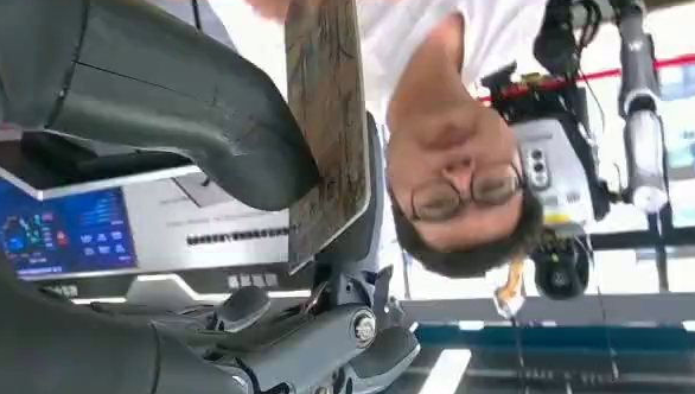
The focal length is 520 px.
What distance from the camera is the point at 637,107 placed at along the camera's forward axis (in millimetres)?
1574

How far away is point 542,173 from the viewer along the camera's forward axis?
1.665m

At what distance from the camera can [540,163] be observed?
65.64 inches

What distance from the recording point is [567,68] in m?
1.613
